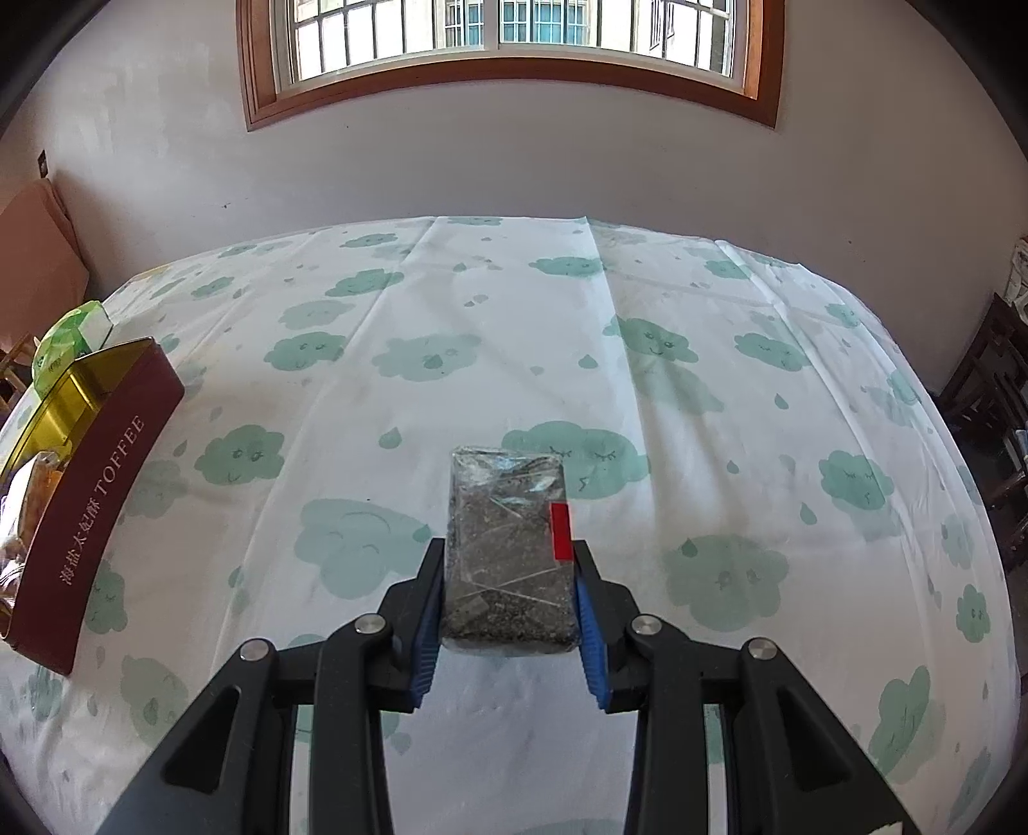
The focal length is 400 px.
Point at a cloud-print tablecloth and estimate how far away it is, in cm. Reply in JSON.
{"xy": [707, 386], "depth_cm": 21.7}
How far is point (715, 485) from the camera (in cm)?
17.0
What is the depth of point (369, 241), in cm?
37.7
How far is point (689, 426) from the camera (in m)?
0.20
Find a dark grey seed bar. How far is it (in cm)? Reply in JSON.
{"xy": [508, 546], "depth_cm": 10.6}
